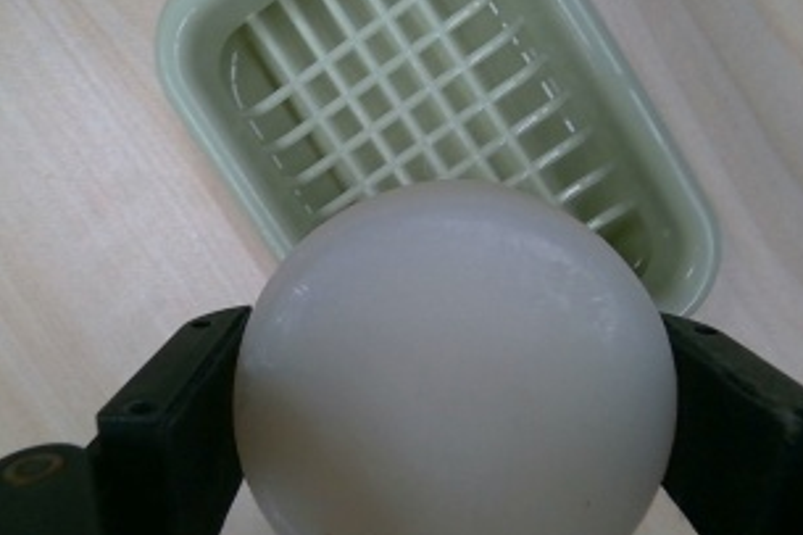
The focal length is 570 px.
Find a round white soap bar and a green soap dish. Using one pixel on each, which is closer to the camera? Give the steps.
Round white soap bar: at (454, 375), depth ≈ 7.4 cm
Green soap dish: at (354, 90), depth ≈ 13.8 cm
Comparison: 7.4 < 13.8
Answer: round white soap bar
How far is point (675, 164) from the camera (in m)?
0.122
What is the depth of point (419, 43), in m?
0.135
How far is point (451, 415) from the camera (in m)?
0.075
